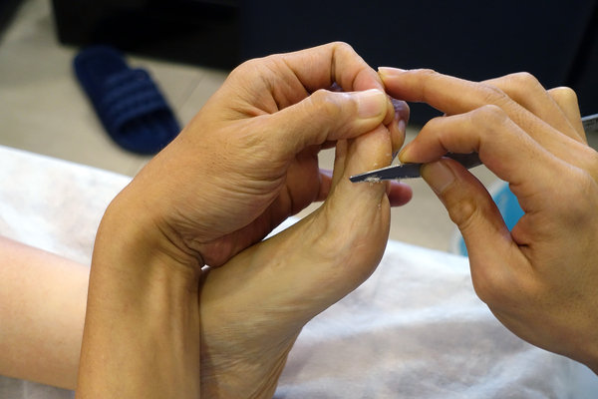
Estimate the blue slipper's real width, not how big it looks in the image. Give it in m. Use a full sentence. The span of the blue slipper from edge to edge is 0.10 m.
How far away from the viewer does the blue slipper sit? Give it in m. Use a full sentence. Relative to the camera, the blue slipper sits at a depth of 1.46 m.
